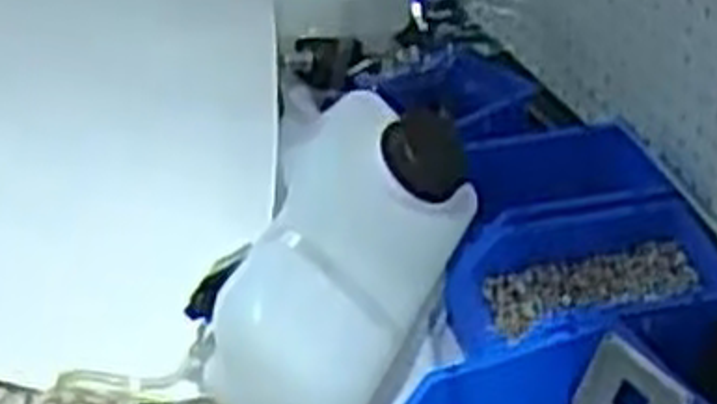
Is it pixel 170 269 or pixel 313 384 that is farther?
pixel 170 269

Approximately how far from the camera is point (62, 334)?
4.203 feet

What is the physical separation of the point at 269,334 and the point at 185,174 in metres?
0.267

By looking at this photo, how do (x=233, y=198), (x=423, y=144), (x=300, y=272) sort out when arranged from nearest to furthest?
1. (x=300, y=272)
2. (x=423, y=144)
3. (x=233, y=198)

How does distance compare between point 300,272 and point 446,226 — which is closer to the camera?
point 300,272

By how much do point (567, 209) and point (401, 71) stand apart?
0.580ft

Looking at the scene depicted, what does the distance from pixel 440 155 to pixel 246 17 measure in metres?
0.199

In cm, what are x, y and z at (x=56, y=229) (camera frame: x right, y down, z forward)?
(-26.0, 2.5, 123.2)

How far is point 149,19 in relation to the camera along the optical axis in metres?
1.106

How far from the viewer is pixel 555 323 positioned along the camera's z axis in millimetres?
988

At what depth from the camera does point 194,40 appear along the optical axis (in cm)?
112.3

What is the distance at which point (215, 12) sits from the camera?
1115 millimetres

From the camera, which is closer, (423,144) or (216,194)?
(423,144)

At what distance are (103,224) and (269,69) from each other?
0.684 feet

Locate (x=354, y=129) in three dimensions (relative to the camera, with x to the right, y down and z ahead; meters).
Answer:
(-0.003, -0.055, 1.092)

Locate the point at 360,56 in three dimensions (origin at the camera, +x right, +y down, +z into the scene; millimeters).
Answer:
(2, -122, 1212)

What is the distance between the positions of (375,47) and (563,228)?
0.750ft

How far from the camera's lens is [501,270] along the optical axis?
1119 mm

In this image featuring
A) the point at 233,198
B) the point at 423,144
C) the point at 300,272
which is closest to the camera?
the point at 300,272

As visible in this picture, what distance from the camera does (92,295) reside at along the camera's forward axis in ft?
4.133

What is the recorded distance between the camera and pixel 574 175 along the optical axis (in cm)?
114.9

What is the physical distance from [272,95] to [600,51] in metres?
0.293

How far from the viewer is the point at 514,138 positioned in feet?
3.972
